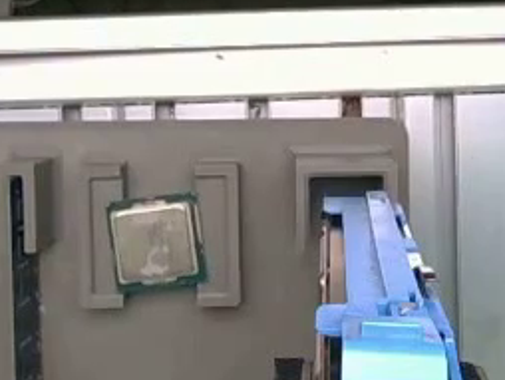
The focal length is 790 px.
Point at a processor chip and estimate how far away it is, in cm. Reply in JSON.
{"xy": [156, 233], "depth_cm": 31.8}
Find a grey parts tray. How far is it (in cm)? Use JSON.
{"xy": [44, 367], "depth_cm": 33.1}
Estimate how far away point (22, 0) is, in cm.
117.2
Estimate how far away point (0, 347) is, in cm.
32.8
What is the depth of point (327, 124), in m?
0.333
